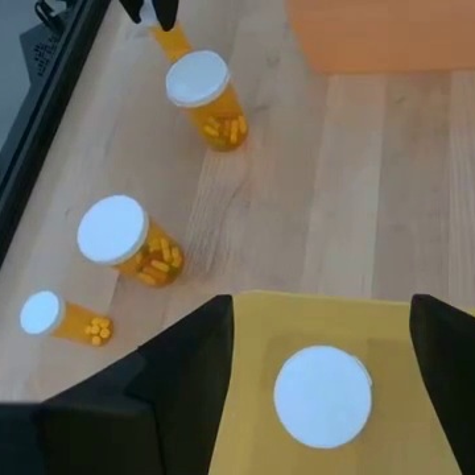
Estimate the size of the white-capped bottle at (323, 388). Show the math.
Actual size ≈ 4.4 cm
Edge pixels: (323, 346), (323, 447)
Apparent size = 447 - 346 = 101 px
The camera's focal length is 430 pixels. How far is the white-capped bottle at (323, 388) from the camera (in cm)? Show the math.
Depth = focal length · actual size / apparent size = 430 · 4.4 / 101 = 18.7 cm
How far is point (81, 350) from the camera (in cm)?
30.3
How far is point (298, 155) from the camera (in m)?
0.33
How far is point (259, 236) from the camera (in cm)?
30.8
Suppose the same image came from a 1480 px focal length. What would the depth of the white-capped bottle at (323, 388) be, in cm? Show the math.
Depth = focal length · actual size / apparent size = 1480 · 4.4 / 101 = 64.5 cm
